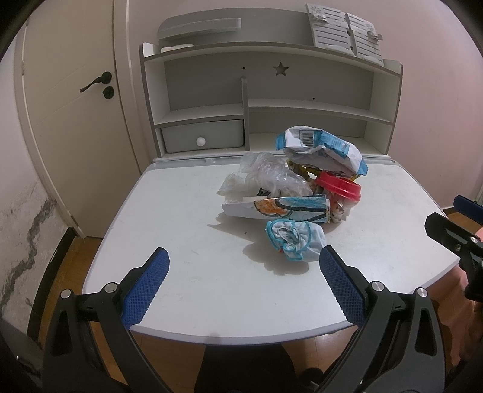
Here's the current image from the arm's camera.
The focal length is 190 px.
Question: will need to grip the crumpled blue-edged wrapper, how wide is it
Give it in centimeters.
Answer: 5.0 cm.

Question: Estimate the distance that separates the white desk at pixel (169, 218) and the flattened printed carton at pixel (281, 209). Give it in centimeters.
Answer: 19.4 cm.

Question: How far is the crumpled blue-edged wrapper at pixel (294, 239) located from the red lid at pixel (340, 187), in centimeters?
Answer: 10.7 cm.

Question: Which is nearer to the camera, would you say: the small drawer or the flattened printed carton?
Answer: The flattened printed carton.

